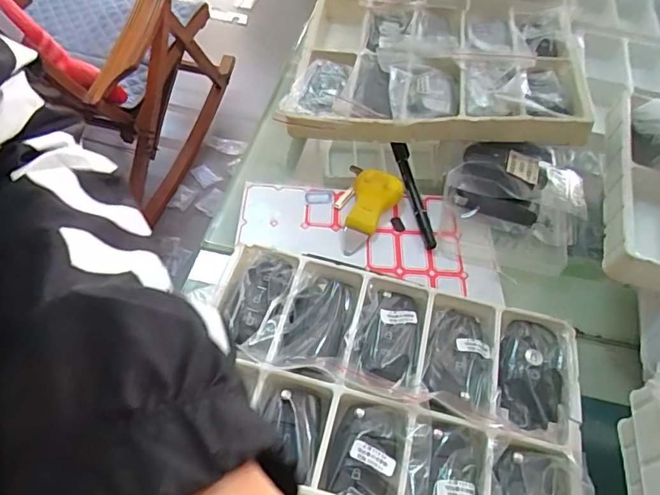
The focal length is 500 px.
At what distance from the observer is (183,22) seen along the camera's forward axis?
141.0 cm

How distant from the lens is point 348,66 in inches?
17.57

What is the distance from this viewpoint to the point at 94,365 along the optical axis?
0.454 feet

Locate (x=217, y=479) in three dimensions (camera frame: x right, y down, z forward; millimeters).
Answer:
(-28, 57, 124)

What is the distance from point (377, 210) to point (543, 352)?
156mm

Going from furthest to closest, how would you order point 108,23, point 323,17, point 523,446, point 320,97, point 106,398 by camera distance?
1. point 108,23
2. point 323,17
3. point 320,97
4. point 523,446
5. point 106,398

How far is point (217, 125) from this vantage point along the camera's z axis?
171.7 cm

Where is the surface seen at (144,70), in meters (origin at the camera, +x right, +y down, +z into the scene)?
(-0.472, -0.451, 1.274)

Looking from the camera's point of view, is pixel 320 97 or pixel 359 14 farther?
pixel 359 14

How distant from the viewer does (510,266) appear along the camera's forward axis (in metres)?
0.385

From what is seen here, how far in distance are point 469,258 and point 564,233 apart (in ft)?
0.244

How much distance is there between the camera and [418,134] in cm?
40.6

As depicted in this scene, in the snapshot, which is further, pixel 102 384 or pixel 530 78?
pixel 530 78

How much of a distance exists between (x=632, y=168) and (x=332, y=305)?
0.754ft

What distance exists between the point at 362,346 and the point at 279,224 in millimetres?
128

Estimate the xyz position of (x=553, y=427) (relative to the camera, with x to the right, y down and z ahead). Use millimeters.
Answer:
(132, 106, 295)

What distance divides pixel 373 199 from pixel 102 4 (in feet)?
4.571

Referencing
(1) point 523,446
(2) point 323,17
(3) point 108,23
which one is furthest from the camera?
(3) point 108,23

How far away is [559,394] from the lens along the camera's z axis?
30.4cm

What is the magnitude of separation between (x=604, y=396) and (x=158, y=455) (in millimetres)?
316

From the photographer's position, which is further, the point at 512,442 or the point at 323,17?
the point at 323,17

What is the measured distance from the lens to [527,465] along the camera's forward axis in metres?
0.280

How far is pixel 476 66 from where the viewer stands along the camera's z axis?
1.412 ft
